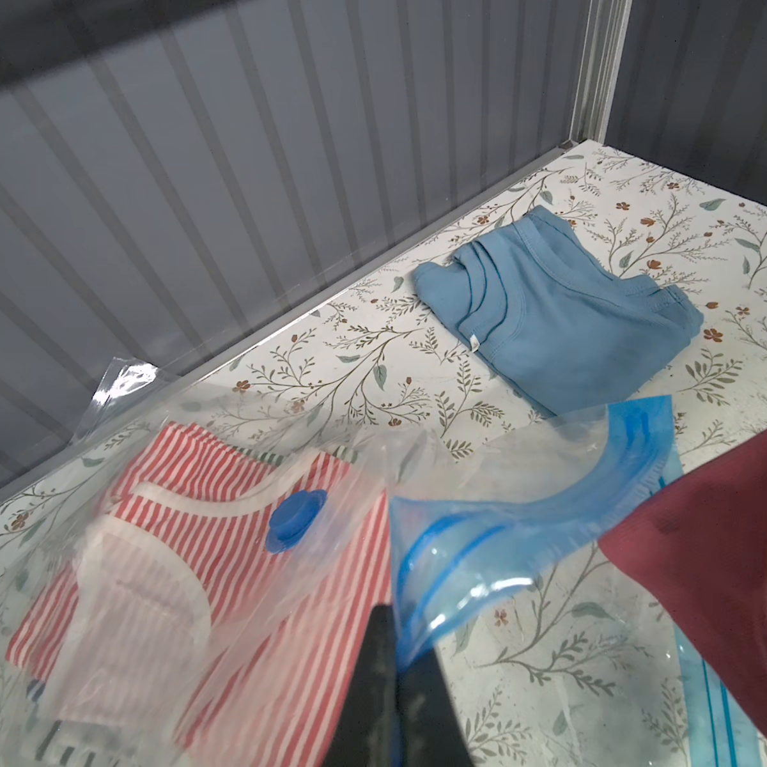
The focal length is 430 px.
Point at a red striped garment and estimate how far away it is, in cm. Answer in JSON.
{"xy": [263, 707], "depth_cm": 26.6}
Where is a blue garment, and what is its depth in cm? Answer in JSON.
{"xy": [574, 331], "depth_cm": 41.9}
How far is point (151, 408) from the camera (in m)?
0.47
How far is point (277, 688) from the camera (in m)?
0.27
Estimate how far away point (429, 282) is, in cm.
48.1
